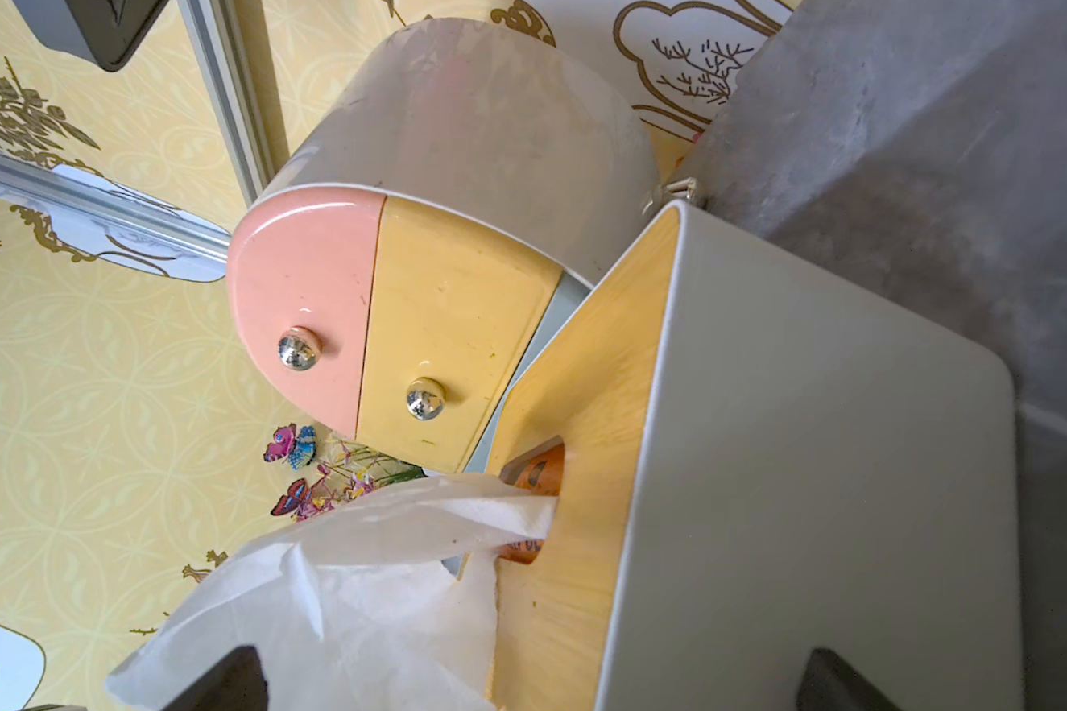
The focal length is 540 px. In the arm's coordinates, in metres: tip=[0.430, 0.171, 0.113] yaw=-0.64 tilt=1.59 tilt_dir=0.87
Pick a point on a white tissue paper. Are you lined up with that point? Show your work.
White tissue paper: at (352, 643)
Going straight down, the gripper lands at: (575, 691)
Offset right in the picture: about -0.038 m
Offset up in the picture: about 0.027 m
Picture right, in the arm's axes = (cos(yaw), sin(yaw)) = (cos(-0.64), sin(-0.64)) = (0.802, -0.597)
Picture up, in the arm's axes = (-sin(yaw), cos(yaw)) = (0.597, 0.802)
Move = offset right * picture right + offset up * picture up = -0.038 * (0.802, -0.597) + 0.027 * (0.597, 0.802) = (-0.014, 0.044) m
Goal = tip + move = (0.430, 0.171) + (-0.014, 0.044) = (0.416, 0.215) m
Length of the move = sqrt((-0.014)^2 + 0.044^2) = 0.046 m
Lined up (within 0.02 m)? 0.046 >= 0.02, so no
